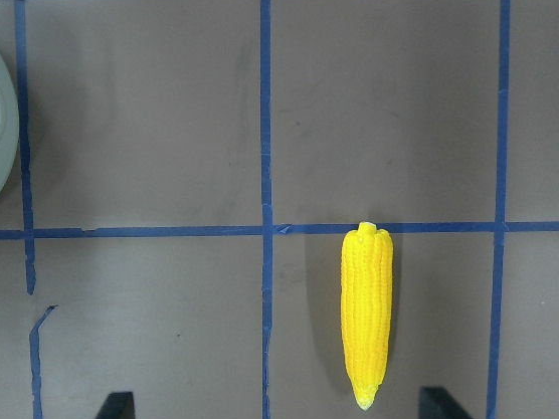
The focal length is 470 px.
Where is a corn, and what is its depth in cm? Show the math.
Position in the image: (368, 248)
Endpoints: (363, 409), (367, 222)
Size in pixels = √((367 − 363)² + (409 − 222)²) = 187 px
Physical size ≈ 18.7 cm
Depth = focal length × physical size / size in pixels = 470 × 18.7 / 187 = 47.0 cm
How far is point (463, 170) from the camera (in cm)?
46.9
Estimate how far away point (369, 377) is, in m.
0.449
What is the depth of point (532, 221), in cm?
47.3
